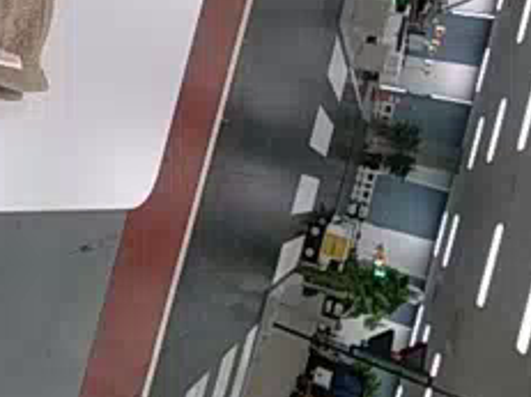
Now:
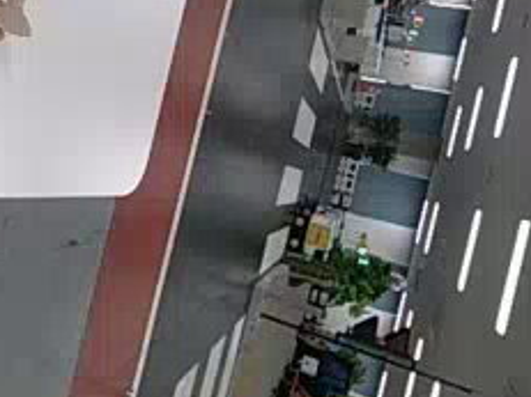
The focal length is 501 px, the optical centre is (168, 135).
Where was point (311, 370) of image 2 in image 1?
[324, 382]
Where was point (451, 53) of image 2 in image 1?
[474, 63]
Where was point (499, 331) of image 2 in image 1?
[521, 350]
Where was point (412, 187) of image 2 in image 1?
[431, 198]
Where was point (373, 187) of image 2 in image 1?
[391, 197]
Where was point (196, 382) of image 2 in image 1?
[207, 391]
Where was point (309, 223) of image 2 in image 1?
[324, 233]
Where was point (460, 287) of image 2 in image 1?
[480, 303]
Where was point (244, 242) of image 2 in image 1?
[258, 250]
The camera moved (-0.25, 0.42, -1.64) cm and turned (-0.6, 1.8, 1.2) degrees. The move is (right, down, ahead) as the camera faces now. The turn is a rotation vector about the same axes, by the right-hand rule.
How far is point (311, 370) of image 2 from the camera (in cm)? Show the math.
Match in image 1: (324, 382)
Lens distortion: small
Corrected for the turn = (324, 382) rotated by (0.6, -1.8, -1.2) degrees = (311, 370)
Disparity in x = 311 − 311 = 0 px, too small to triangulate
Depth by eye ≈ 1262.3 cm
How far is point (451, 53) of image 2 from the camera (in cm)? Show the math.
Match in image 1: (474, 63)
Lens distortion: small
Corrected for the turn = (474, 63) rotated by (0.6, -1.8, -1.2) degrees = (452, 53)
Disparity in x = 452 − 451 = 1 px, too small to triangulate
Depth by eye ≈ 1281.6 cm
